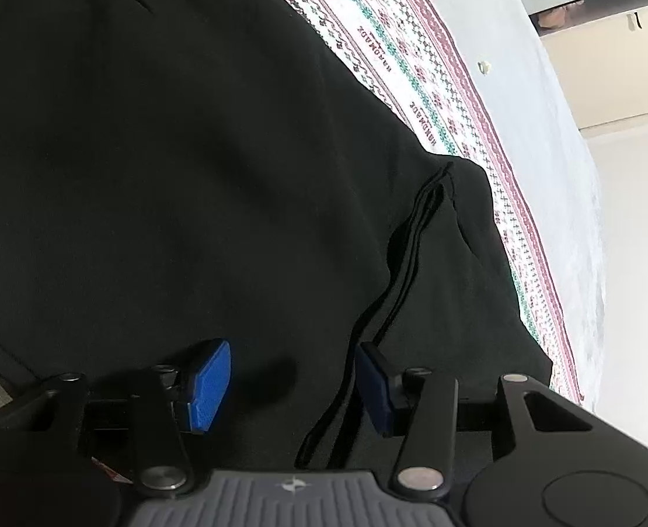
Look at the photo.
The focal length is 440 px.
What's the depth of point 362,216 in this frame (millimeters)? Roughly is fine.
~221 mm
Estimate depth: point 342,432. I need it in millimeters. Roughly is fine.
~201 mm
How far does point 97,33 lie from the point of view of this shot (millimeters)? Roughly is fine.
~120 mm
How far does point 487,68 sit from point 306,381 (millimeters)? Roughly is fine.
~488 mm
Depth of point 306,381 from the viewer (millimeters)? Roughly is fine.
~192 mm
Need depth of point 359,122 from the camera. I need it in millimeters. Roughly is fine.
~232 mm
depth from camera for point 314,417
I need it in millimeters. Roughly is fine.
~196 mm
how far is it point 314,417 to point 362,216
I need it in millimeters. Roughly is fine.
~103 mm
